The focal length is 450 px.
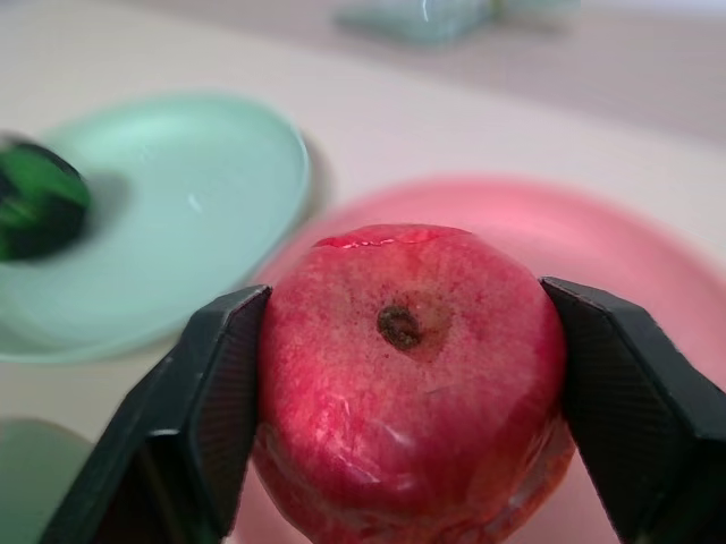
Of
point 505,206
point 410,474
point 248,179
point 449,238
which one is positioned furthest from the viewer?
point 248,179

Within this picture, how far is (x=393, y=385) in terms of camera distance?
0.240 ft

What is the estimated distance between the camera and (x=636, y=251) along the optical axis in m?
0.18

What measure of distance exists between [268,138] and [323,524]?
0.774 feet

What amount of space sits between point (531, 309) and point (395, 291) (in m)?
0.03

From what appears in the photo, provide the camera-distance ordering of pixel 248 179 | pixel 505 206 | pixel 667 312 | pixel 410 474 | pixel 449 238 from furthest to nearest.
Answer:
1. pixel 248 179
2. pixel 505 206
3. pixel 667 312
4. pixel 449 238
5. pixel 410 474

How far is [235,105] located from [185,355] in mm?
260

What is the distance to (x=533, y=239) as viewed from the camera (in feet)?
0.65

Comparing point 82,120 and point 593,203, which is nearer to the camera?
point 593,203

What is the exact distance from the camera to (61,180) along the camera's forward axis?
0.699 feet

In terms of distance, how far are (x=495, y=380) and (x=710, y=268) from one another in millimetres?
148

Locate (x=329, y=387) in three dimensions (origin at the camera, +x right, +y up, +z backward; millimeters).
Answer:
(-5, -19, -74)

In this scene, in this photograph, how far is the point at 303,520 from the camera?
0.08 meters

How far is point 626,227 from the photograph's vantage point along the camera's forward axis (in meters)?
0.19

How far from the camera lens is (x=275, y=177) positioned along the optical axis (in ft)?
0.81

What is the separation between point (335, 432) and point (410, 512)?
0.053 feet

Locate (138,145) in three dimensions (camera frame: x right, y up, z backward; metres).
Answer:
(-0.142, 0.082, -0.289)

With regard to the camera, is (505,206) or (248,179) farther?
(248,179)

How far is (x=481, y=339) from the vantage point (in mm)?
79

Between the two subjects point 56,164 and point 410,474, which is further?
point 56,164

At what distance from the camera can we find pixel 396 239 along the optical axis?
0.10 meters

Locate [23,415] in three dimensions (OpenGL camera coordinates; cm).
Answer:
(-13.2, -5.7, -17.5)
